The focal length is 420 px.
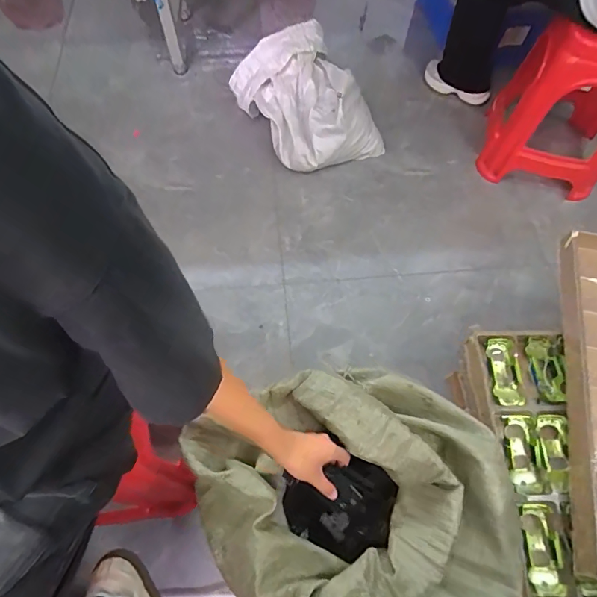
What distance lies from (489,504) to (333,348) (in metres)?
0.595

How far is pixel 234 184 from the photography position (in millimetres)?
1402

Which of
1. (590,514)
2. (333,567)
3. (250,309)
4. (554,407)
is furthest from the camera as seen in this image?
(250,309)

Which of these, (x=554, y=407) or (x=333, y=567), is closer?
(x=333, y=567)

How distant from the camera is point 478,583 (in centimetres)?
55.5

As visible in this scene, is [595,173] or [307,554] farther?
[595,173]

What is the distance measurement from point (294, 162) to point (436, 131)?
1.627ft

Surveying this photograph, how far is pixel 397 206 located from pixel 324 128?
12.81 inches

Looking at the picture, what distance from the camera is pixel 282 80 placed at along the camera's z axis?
1.290 meters

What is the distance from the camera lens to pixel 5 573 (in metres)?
0.364

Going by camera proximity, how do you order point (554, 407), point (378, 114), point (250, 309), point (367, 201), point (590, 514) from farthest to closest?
point (378, 114) → point (367, 201) → point (250, 309) → point (554, 407) → point (590, 514)

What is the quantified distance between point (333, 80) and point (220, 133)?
1.430 ft

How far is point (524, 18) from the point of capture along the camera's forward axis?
1.294 metres

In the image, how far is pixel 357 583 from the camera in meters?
0.524

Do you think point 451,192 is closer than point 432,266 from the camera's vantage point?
No

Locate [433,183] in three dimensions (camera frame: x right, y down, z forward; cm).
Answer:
(45.7, -38.7, 140.3)

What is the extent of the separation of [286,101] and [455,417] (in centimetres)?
106.2

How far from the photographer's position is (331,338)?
1139mm

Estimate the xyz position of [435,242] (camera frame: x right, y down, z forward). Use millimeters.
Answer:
(431, -178, 1310)

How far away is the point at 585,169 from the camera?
1274mm

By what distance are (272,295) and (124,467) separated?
759 millimetres

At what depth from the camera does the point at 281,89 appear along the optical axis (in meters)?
1.293

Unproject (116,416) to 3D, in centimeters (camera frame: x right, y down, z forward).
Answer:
(-19.7, 12.8, 45.1)
